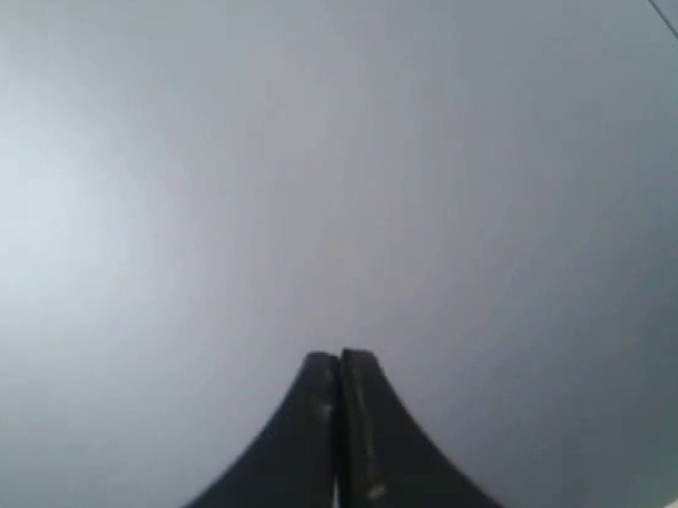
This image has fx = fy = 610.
[request] What's the 3D distance the point at (x=62, y=32) to the point at (x=621, y=364)? Answer in a sentence.
[reply] Between the point at (x=62, y=32) and the point at (x=621, y=364), the distance is 77.2 centimeters.
[request] Estimate depth: the point at (x=151, y=152). Answer in a sentence.
[reply] Judging by eye, the point at (x=151, y=152) is 73.0 centimeters from the camera.
[request] Tell me the distance between the camera and the point at (x=33, y=128). Answer in a sentence.
[reply] The point at (x=33, y=128) has a depth from the camera of 73.8 centimeters.
[request] What's the camera depth reading for the point at (x=563, y=117)? Answer in a sentence.
[reply] In this image, the depth of the point at (x=563, y=117) is roughly 71.2 centimeters.
